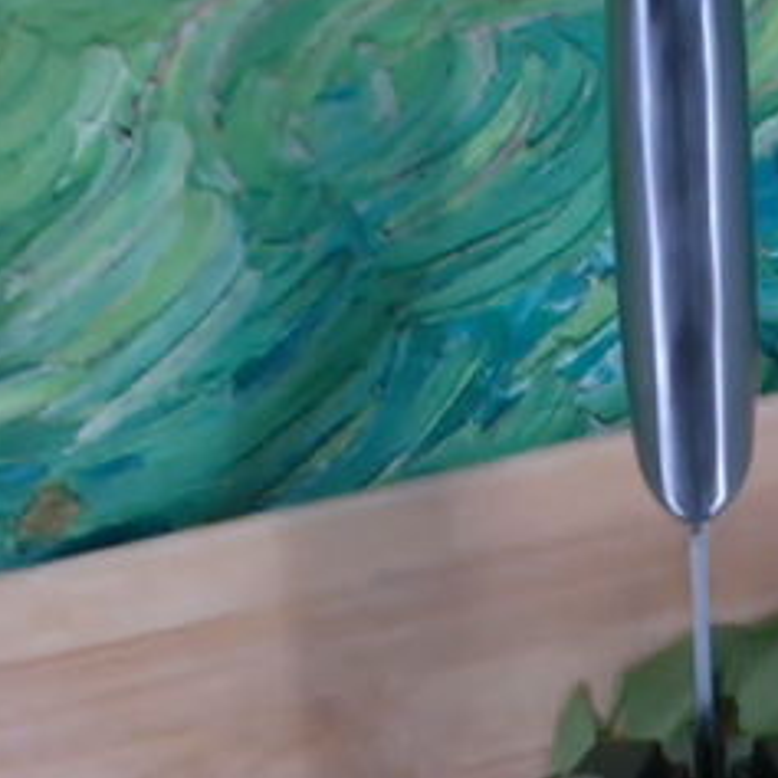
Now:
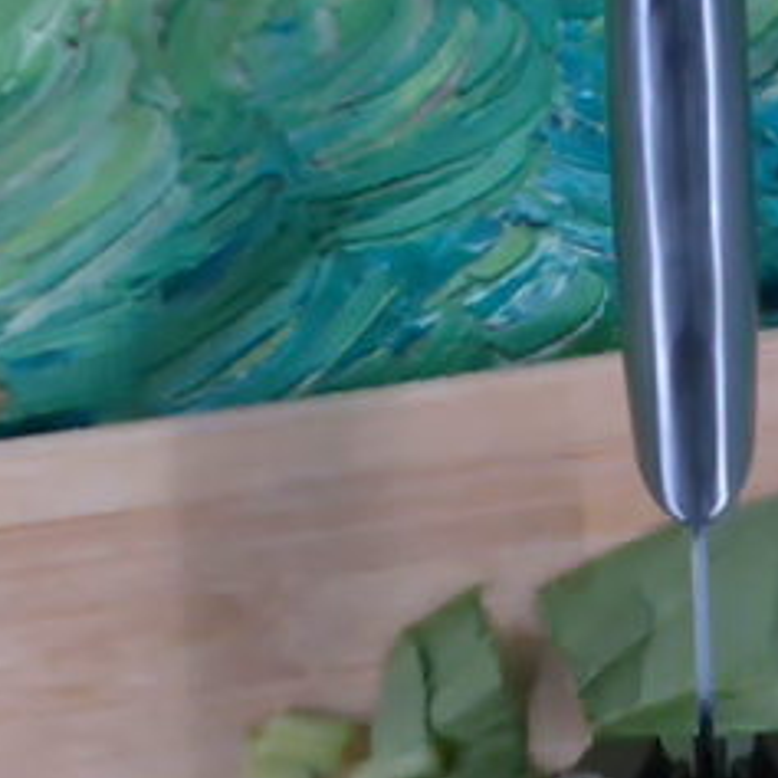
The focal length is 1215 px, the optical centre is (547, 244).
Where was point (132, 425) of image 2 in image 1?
[209, 528]
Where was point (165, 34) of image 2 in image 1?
[222, 115]
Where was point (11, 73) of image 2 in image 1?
[65, 169]
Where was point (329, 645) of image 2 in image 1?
[440, 747]
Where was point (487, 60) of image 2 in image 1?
[556, 107]
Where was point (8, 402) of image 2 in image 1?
[80, 515]
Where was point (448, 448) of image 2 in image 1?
[550, 524]
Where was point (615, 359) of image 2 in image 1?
hidden
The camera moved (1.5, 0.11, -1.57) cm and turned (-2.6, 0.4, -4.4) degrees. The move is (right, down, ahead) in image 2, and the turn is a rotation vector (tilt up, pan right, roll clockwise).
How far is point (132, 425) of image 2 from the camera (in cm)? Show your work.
Match in image 1: (209, 528)
Lens distortion: too large to triangulate
Depth by eye: about 24.8 cm
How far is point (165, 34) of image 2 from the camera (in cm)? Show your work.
Match in image 1: (222, 115)
Lens distortion: too large to triangulate
Depth by eye: about 27.5 cm
